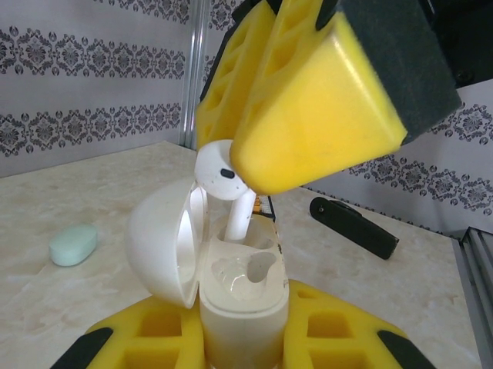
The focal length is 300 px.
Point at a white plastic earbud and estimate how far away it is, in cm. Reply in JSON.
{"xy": [216, 177], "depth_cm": 7.6}
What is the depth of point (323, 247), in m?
0.465
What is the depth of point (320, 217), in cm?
54.0
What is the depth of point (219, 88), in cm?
10.0
